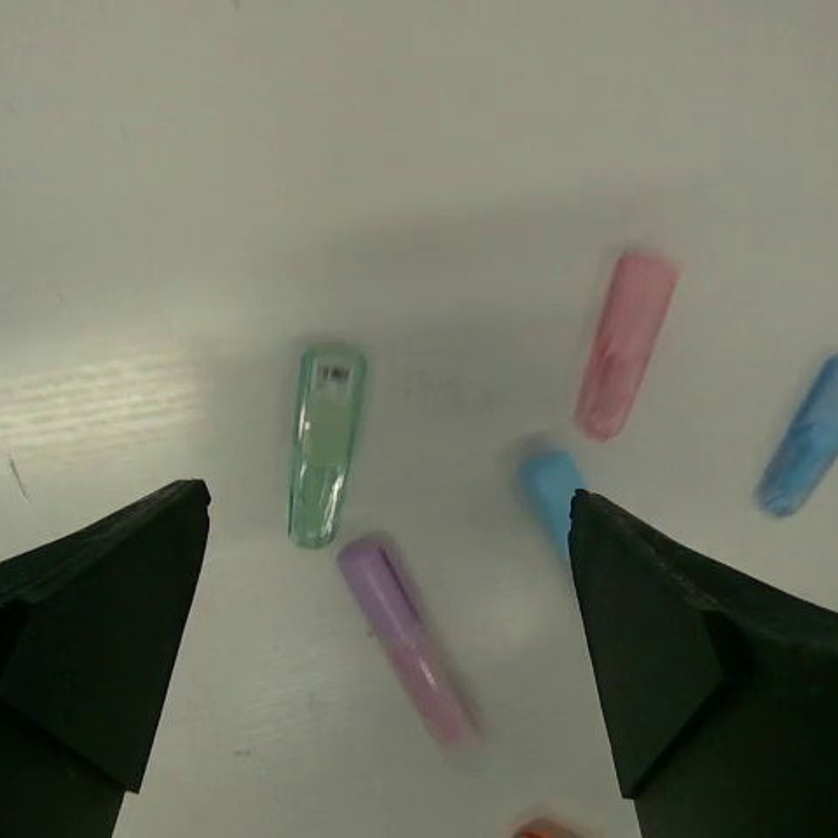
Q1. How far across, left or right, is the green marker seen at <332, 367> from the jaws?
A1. Estimate: 2.8 cm to the left.

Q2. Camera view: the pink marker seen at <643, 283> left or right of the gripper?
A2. Right, that's it.

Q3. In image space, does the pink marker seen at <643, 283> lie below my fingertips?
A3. No.

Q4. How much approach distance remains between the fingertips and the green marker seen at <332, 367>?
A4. I'd say 11.5 cm.

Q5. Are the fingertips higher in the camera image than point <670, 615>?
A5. Yes.

